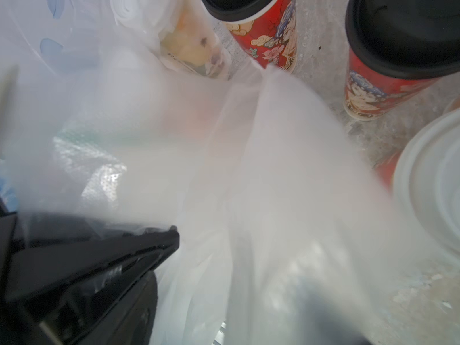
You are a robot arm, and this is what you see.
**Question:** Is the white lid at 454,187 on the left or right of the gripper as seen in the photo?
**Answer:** right

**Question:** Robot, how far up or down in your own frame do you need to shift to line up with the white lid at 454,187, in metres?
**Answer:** up 0.04

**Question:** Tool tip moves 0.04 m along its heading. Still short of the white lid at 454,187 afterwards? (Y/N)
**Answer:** N

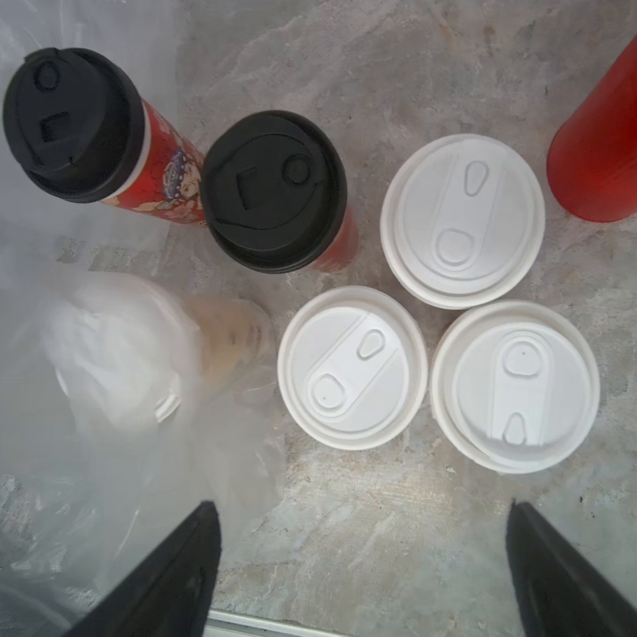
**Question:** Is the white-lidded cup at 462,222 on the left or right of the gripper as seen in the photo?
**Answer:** right

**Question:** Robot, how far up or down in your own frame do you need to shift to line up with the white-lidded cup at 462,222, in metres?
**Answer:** up 0.05

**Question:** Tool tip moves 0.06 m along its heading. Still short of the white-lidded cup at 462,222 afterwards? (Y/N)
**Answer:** Y

